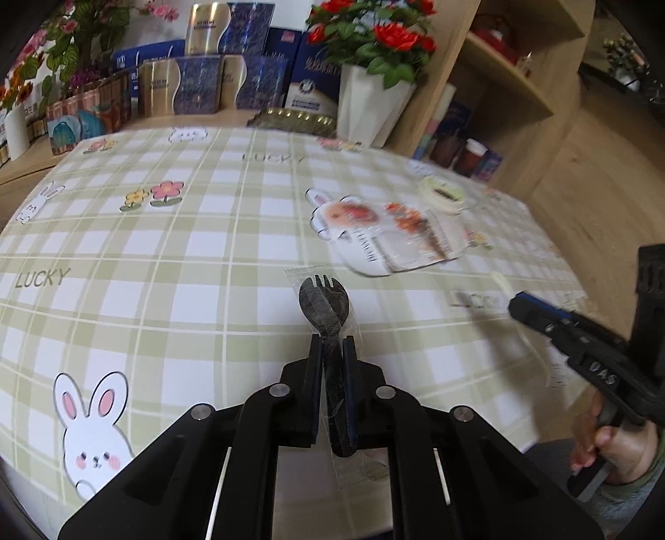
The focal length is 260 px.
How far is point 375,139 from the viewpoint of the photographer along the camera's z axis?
1.780 feet

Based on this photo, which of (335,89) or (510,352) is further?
(335,89)

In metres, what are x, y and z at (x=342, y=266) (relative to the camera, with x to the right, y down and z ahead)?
(0.011, -0.009, 0.236)

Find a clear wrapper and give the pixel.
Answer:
(322, 300)

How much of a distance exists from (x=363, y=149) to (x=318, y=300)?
0.418 m

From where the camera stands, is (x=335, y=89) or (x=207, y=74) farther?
(x=335, y=89)

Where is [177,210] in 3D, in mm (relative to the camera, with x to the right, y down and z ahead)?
(-160, -68, 226)

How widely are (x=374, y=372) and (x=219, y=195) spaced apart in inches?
10.00

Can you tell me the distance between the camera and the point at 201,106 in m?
0.490

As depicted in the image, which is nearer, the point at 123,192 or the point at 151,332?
the point at 151,332

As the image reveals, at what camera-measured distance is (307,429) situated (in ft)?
0.200

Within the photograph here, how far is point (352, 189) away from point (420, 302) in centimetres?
18.6

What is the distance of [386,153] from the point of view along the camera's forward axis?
48.4 cm

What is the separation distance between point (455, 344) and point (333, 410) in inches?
6.04

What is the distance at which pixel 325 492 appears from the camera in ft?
0.371

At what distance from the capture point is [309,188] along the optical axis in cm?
30.9

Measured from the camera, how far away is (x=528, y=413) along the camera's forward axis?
0.177 metres

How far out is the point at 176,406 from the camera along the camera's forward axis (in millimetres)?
122
